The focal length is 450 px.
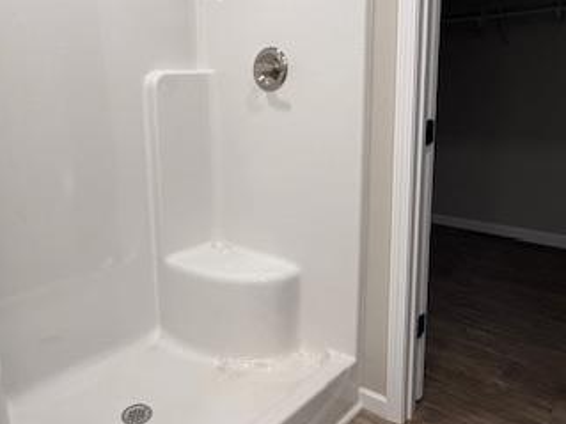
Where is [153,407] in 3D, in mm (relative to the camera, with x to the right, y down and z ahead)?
(-514, 738, 1755)

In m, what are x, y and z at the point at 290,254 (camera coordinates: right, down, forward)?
(0.01, 0.17, 2.02)

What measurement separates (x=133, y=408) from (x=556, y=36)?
3.82 m

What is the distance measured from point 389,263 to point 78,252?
1219 millimetres

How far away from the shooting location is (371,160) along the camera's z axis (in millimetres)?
1760

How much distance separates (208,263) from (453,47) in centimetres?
323

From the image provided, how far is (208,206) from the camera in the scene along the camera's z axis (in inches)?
87.0

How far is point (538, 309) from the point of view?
9.60 feet

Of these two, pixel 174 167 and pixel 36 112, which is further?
pixel 174 167

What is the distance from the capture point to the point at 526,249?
155 inches

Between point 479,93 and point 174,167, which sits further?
point 479,93

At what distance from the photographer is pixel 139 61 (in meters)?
1.81

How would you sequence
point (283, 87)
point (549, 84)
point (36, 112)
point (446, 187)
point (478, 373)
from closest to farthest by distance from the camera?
point (36, 112) < point (283, 87) < point (478, 373) < point (549, 84) < point (446, 187)

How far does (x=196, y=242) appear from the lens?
219 centimetres

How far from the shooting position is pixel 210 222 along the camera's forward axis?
7.32ft

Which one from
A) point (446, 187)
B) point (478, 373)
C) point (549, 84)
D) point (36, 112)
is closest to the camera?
point (36, 112)

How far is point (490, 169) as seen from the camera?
13.7ft

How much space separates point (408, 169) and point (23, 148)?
1.39 metres

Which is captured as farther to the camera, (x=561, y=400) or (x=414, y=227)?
(x=561, y=400)

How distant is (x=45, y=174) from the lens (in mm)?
1589

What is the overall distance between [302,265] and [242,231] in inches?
14.0

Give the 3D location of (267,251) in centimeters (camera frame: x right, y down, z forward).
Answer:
(-9, 16, 210)

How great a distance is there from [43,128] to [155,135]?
0.49 meters
